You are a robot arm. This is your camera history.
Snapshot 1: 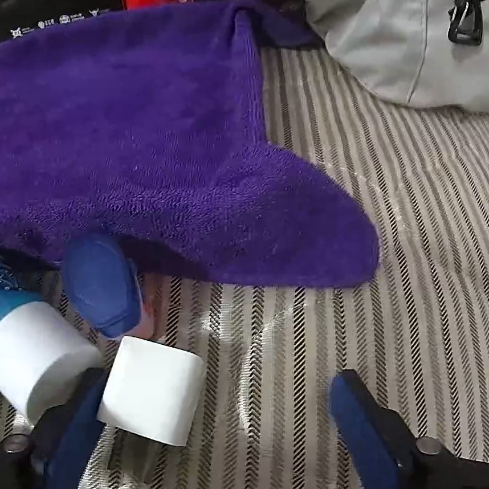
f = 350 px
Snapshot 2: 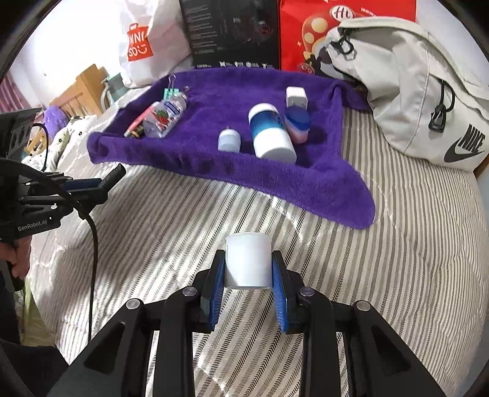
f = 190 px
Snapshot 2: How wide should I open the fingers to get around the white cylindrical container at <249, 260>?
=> The white cylindrical container at <249, 260>: about 2.7 cm.
